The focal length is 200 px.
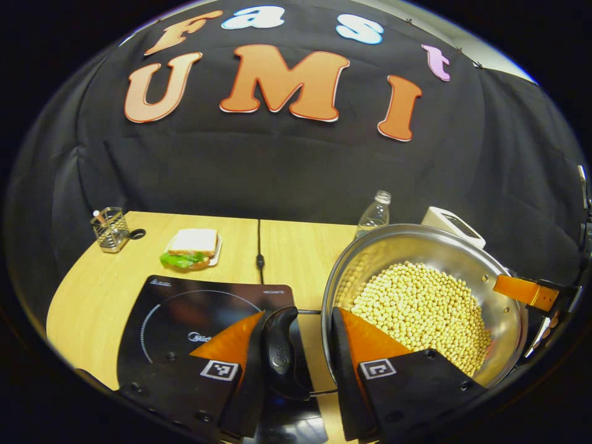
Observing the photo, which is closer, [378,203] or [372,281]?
[372,281]

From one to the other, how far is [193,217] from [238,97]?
0.452 meters

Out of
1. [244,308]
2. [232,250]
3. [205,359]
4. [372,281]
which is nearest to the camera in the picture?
[205,359]

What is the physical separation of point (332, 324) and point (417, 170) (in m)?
0.722

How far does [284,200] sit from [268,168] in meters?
0.136

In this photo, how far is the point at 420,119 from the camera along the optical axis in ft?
1.630

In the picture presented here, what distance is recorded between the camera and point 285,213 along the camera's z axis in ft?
2.267

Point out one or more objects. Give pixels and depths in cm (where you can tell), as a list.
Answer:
- bean-filled pot [426,277]: 22.0 cm
- induction cooktop [179,320]: 22.5 cm
- wooden table [87,290]

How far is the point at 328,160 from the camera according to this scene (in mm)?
576

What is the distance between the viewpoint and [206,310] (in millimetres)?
257

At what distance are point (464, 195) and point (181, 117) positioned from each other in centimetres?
109.5

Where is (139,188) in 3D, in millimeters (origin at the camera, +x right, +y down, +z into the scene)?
(-592, -146, 560)

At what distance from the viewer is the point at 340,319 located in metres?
0.117

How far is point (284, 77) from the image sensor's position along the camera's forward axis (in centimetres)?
41.4

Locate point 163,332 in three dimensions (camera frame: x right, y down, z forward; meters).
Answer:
(-0.195, 0.184, 0.195)

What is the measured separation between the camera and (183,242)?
0.405m

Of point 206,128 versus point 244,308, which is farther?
point 206,128

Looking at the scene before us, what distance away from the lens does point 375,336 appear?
3.59 inches
